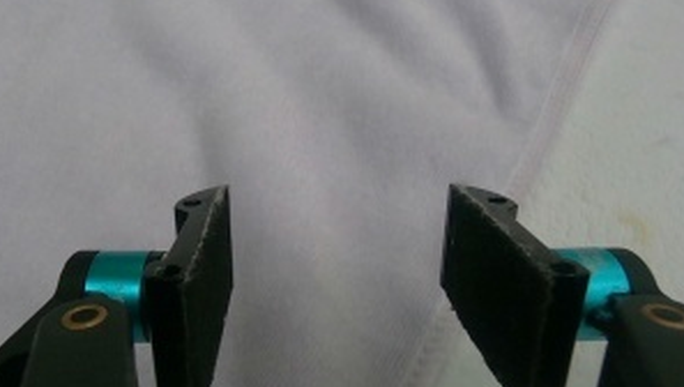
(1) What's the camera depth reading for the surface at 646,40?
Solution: 18.5 cm
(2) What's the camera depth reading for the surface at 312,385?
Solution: 12.0 cm
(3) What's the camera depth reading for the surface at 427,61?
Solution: 18.3 cm
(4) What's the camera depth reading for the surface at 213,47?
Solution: 19.2 cm
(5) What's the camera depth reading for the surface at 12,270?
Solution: 13.9 cm
